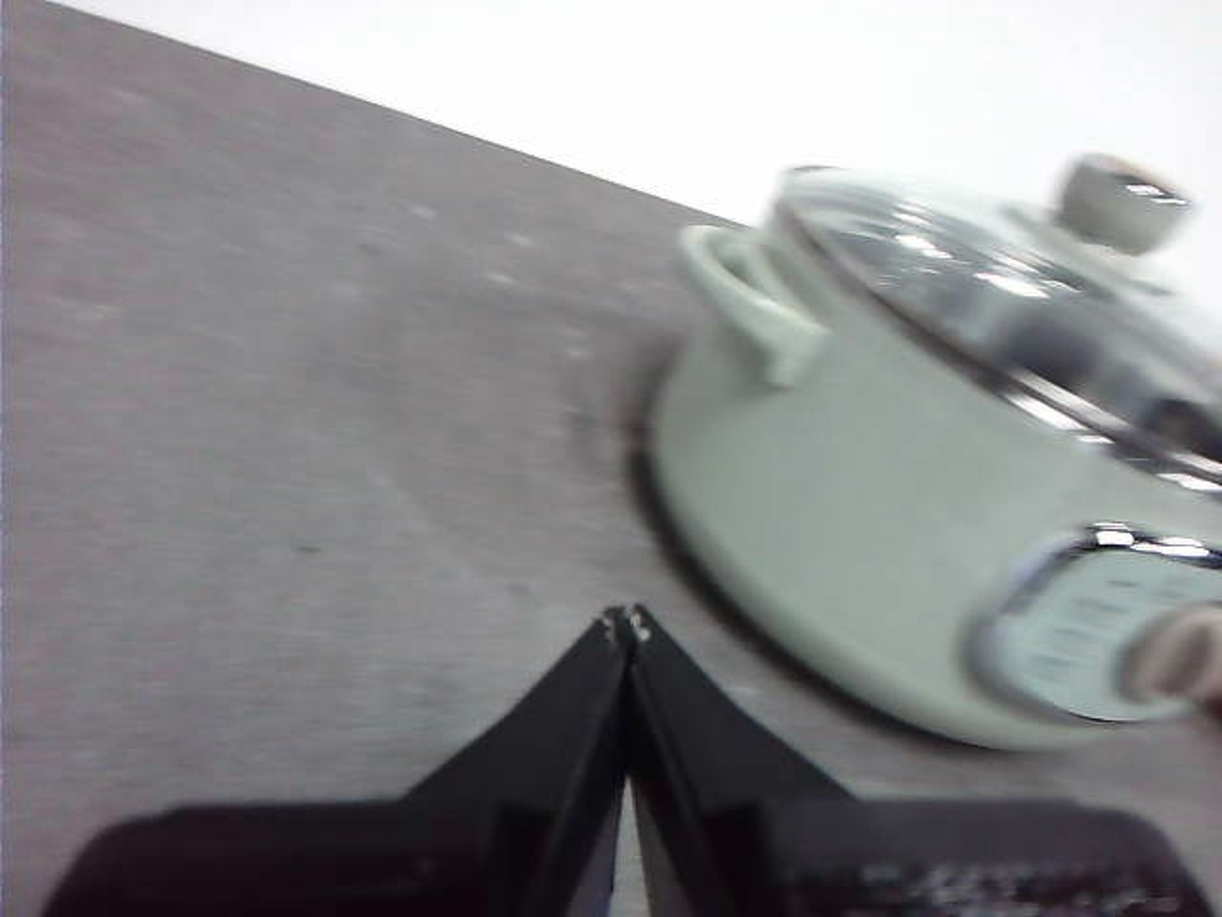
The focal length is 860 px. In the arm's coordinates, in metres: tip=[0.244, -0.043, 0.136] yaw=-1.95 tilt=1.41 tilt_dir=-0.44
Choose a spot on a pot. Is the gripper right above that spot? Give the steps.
Pot: pixel (860, 533)
Where the gripper would land: below the image
Offset right in the image: about 0.099 m
Offset up in the image: about 0.133 m
Image right, in the arm's axes = (cos(yaw), sin(yaw)) = (cos(-1.95), sin(-1.95)) = (-0.370, -0.929)
Image up, in the arm's axes = (-sin(yaw), cos(yaw)) = (0.929, -0.370)
Move = offset right * image right + offset up * image up = 0.099 * (-0.370, -0.929) + 0.133 * (0.929, -0.370) = (0.087, -0.141) m
New position = tip + move = (0.244, -0.043) + (0.087, -0.141) = (0.331, -0.184) m
Distance to move = sqrt(0.087^2 + (-0.141)^2) = 0.166 m
Lined up (within 0.02 m)? 0.166 >= 0.02, so no
